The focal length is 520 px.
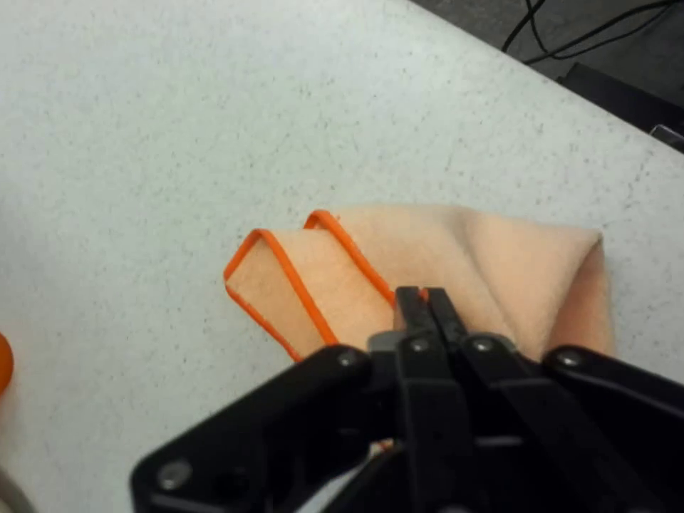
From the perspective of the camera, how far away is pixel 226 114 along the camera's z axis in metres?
0.319

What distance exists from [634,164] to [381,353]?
18.0 centimetres

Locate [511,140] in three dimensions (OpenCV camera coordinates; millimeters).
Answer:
(84, -58, 264)

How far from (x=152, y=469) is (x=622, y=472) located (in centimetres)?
7.3

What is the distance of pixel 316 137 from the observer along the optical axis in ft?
0.979

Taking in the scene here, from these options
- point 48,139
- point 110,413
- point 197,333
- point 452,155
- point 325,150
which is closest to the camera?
point 452,155

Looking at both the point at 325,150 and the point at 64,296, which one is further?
the point at 64,296

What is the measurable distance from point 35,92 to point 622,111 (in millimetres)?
1016

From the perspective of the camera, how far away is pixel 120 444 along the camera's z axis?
33.8 centimetres

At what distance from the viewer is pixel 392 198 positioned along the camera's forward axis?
28.2 cm

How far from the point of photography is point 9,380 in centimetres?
37.1

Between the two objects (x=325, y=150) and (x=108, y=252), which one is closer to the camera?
(x=325, y=150)

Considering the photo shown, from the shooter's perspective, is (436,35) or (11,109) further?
(11,109)

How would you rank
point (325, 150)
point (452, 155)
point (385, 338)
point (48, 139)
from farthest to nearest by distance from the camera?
point (48, 139) → point (325, 150) → point (452, 155) → point (385, 338)

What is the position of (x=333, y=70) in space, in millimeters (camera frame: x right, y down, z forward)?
(-5, -106, 298)

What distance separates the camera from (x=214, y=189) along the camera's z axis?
0.319 metres

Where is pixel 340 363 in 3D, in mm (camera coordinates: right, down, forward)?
(0, 24, 117)

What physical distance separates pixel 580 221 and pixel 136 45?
29.6cm

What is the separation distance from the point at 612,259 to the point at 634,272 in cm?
1.1

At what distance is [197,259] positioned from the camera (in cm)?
32.1

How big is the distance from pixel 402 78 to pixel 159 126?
160mm

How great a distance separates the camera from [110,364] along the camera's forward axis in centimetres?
34.1

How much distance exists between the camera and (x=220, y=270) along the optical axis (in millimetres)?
316
